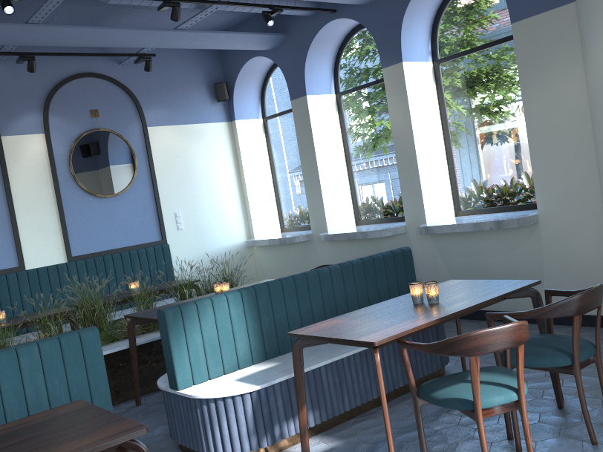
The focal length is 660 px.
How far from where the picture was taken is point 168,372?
13.2ft

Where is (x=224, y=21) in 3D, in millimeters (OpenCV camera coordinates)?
(-1008, -2680, 8681)

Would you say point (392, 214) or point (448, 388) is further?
point (392, 214)

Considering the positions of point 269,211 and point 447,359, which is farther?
point 269,211

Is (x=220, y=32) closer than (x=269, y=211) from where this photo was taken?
Yes

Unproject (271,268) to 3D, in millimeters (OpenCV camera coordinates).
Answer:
(-416, 587, 9136)

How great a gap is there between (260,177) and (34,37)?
3827 millimetres

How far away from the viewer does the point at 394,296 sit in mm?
5118

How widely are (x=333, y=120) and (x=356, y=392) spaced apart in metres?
4.64

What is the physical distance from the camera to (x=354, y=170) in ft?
27.1

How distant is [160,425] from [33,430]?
2321mm

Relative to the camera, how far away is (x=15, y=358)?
340cm

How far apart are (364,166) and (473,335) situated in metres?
5.40

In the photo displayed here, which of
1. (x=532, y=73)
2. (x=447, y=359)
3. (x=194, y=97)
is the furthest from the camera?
(x=194, y=97)

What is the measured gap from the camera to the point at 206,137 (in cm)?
908

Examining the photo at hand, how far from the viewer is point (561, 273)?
225 inches

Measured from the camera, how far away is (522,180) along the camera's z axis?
643 cm

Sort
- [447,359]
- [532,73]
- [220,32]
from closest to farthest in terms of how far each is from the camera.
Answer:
[447,359], [532,73], [220,32]

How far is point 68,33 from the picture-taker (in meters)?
6.51

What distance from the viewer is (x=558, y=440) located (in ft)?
11.3

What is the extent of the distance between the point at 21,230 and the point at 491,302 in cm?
565

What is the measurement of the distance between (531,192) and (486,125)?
2.73ft

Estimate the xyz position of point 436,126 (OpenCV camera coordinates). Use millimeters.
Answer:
(1439, -1062, 7014)
